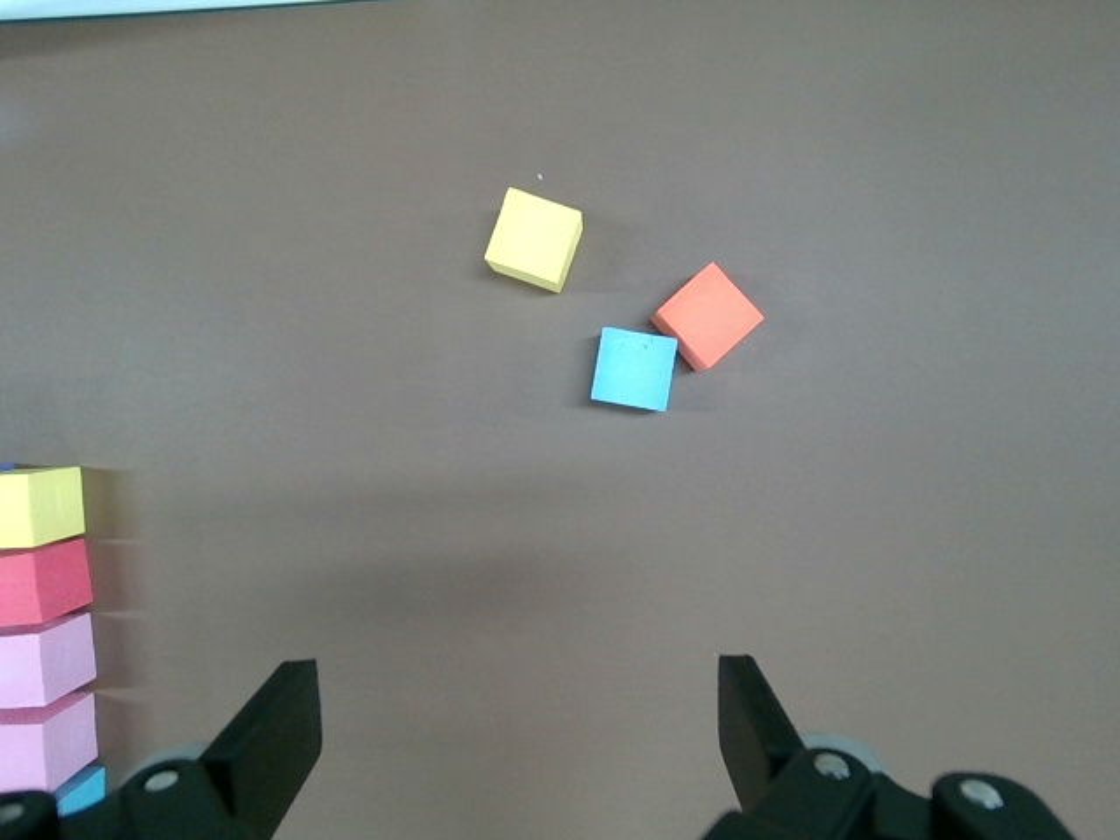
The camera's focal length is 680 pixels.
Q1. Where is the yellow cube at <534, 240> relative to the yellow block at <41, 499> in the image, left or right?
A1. right

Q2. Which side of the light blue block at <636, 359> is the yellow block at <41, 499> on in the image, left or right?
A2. left

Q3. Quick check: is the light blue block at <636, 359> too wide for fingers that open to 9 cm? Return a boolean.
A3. false

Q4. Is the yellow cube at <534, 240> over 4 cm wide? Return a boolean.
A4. true

